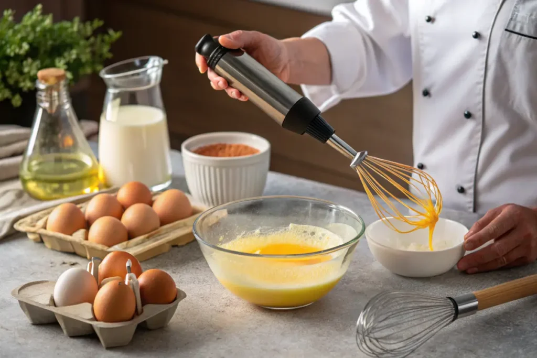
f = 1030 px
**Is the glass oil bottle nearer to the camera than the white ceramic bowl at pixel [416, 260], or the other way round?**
The white ceramic bowl

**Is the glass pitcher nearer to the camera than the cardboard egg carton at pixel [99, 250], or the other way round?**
The cardboard egg carton

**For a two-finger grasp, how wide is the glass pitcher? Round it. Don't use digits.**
Ten centimetres

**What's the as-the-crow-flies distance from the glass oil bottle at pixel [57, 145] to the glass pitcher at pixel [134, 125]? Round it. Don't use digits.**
Eleven centimetres

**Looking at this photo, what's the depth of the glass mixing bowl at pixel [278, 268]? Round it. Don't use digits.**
One hundred thirteen centimetres

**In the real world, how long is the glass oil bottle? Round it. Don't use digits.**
Eighteen centimetres

